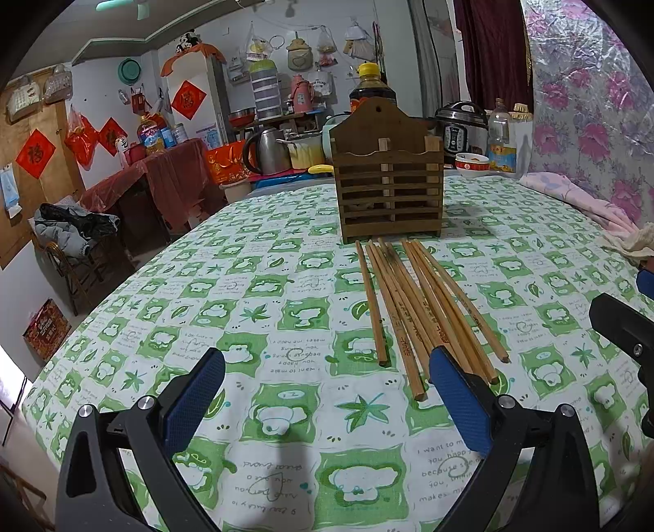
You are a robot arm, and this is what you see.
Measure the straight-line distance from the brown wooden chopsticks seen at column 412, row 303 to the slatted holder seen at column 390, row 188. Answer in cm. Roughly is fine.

approx 16 cm

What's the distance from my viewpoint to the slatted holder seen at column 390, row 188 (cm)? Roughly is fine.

30 cm or so.

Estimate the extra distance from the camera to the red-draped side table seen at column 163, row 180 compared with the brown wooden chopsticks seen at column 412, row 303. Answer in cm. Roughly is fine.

Estimated 114 cm.

